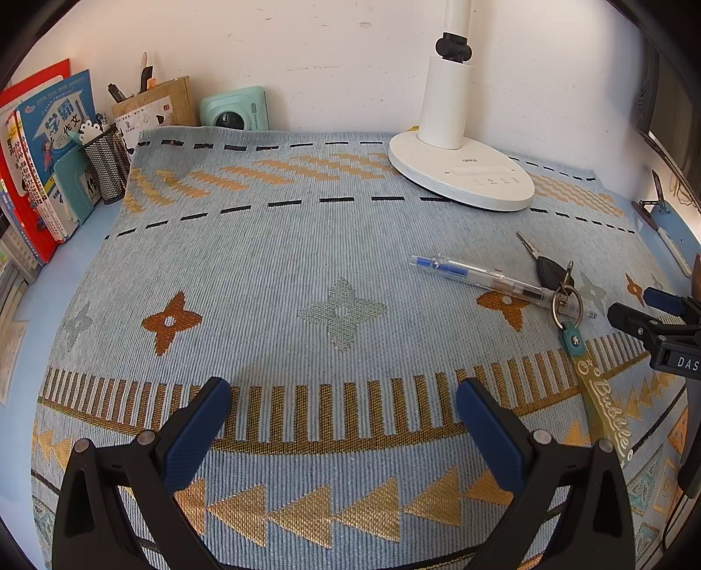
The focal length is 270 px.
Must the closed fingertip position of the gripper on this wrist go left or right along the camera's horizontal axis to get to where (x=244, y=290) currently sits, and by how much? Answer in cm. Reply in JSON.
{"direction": "left", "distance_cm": 5.7}

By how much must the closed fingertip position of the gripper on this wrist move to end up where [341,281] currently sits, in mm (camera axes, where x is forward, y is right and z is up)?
(20, -1, 45)

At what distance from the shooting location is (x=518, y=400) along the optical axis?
107mm

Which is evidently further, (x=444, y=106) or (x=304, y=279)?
(x=444, y=106)

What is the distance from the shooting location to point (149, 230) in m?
0.19

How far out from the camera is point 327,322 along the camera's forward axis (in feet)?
0.44

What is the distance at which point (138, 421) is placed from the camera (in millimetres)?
98

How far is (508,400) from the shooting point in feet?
0.35

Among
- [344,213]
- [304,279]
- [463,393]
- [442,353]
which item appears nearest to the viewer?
[463,393]

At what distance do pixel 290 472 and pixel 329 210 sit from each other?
16.8 centimetres

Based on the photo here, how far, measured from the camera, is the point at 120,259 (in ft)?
0.55

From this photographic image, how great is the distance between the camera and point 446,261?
14.6 centimetres

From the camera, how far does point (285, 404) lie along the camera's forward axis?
11.0cm

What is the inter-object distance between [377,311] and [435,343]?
0.03 meters

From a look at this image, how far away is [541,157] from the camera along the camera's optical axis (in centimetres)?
29.6

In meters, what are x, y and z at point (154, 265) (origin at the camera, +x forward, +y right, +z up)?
(0.163, -0.139, 0.026)

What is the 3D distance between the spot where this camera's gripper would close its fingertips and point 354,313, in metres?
0.03

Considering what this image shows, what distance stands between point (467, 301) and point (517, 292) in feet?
0.12

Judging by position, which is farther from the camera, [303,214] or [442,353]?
[303,214]

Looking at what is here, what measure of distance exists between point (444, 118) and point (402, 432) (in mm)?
276

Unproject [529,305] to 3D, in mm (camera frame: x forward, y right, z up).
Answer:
(140, 116, -4)

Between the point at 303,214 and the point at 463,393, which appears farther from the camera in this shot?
the point at 303,214

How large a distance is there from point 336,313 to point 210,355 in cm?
6.9

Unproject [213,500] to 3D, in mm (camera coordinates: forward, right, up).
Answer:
(81, -56, -85)

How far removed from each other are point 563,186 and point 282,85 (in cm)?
38.5

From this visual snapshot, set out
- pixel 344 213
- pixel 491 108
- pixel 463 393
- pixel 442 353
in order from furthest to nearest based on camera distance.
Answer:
pixel 491 108 → pixel 344 213 → pixel 442 353 → pixel 463 393

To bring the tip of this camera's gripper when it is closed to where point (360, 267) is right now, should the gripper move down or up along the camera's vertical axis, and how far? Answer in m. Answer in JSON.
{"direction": "up", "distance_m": 0.054}
